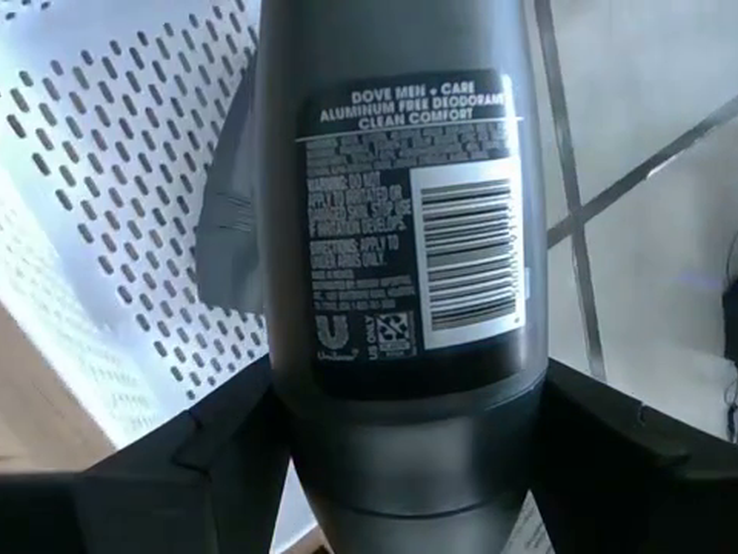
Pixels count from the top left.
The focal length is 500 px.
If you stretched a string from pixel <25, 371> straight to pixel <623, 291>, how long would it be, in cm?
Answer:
Somewhere around 226.1 cm.
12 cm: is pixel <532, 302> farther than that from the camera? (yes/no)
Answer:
No
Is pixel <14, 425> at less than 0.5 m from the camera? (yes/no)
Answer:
Yes
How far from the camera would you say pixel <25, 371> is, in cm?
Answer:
Maybe 18.9 cm.
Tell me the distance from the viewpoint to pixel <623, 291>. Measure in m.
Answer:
Looks like 2.105 m.
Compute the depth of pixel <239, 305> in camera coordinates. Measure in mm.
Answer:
Its depth is about 228 mm.
